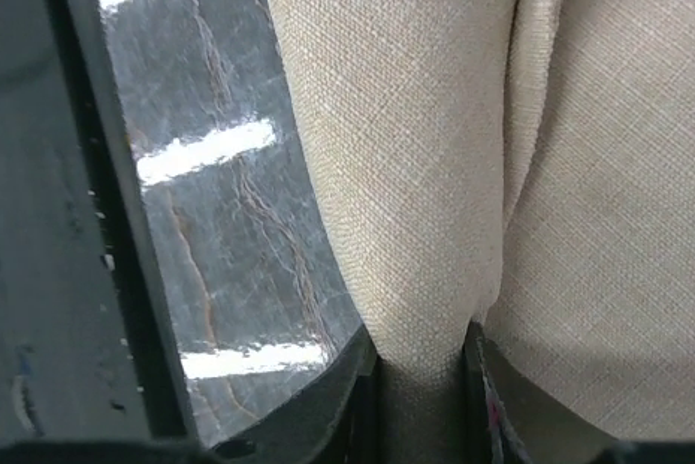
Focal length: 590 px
how far forward along the gripper's axis is the cloth seen at x=646, y=168 relative to the finger tips
In centimetres, please. Just the number.
1.9
Relative to the gripper, how far over to the left or right is the cloth seen at x=646, y=168? In centimetres, please.
right 5.0
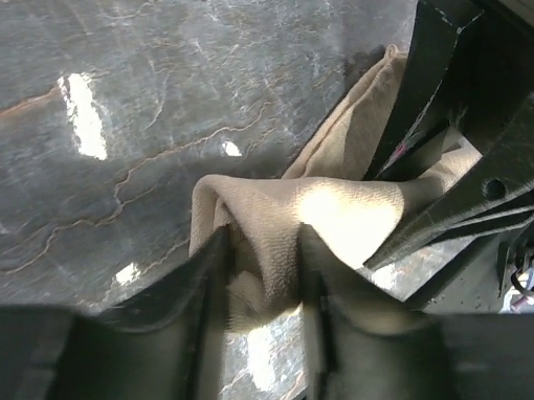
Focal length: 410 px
how far forward along the gripper's axis is the cloth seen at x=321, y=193 relative to the finger tips
In centimetres, please. Just the number.
1.6
Relative to the gripper, how far over to the left or right is the cloth? In centimetres, please.
right 2.2
